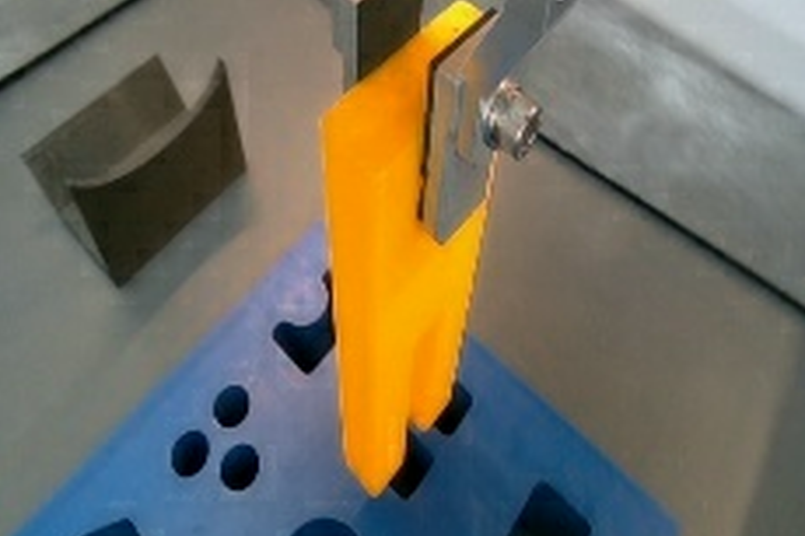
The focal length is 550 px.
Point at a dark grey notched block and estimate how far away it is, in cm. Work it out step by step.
Location: (131, 169)
Opposite edges: (66, 223), (228, 101)
Size in the image = sqrt((228 - 66)**2 + (223 - 101)**2) = 203 px
Actual size ~ 14.1 cm
Distance = focal length * actual size / size in the image = 550 * 14.1 / 203 = 38.2 cm
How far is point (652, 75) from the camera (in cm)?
39.7
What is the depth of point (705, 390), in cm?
33.3
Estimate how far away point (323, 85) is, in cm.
48.0
